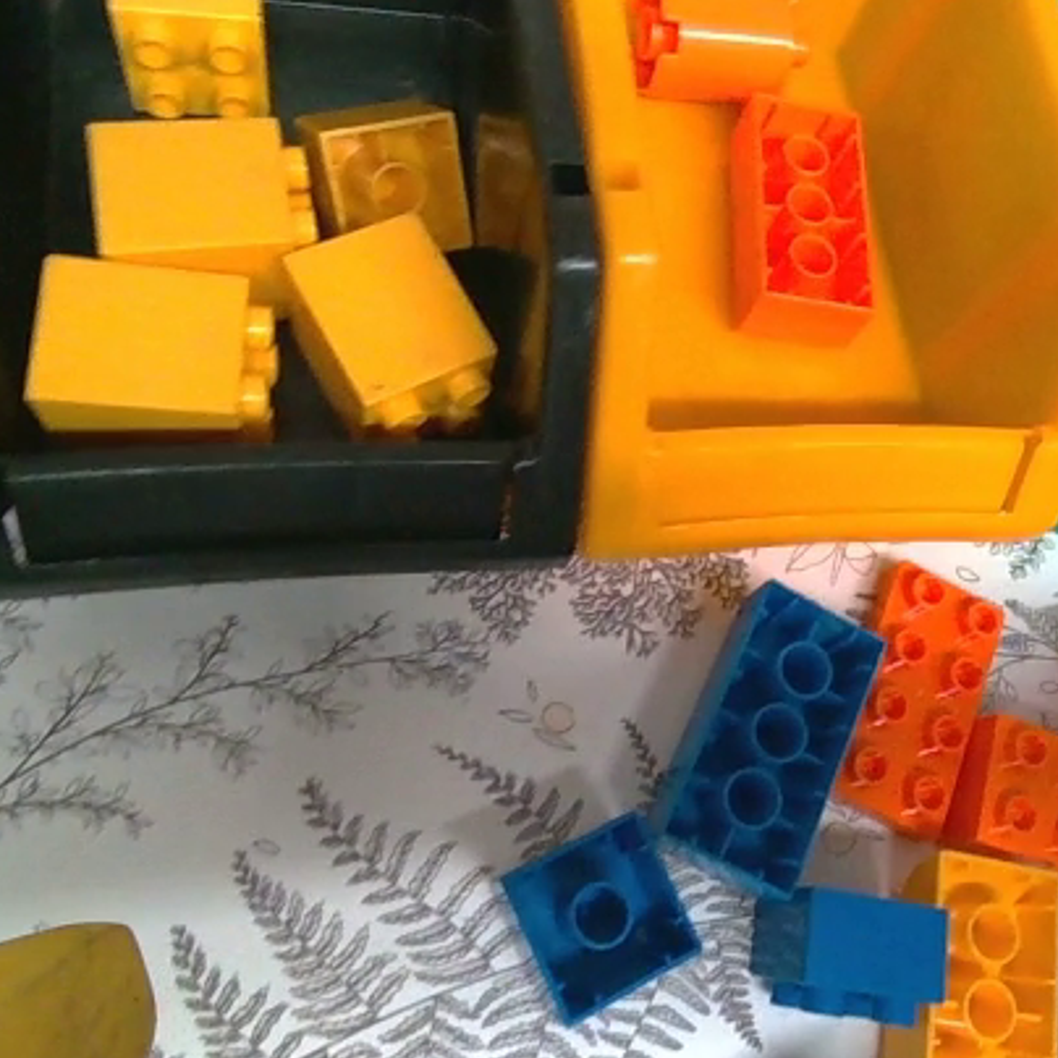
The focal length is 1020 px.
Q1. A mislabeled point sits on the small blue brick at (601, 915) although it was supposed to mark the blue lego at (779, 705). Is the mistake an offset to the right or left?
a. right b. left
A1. b

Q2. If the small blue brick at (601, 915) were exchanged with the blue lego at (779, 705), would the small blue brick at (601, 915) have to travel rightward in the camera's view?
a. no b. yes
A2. b

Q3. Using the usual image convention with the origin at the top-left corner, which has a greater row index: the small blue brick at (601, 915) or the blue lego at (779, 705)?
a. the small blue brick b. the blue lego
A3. a

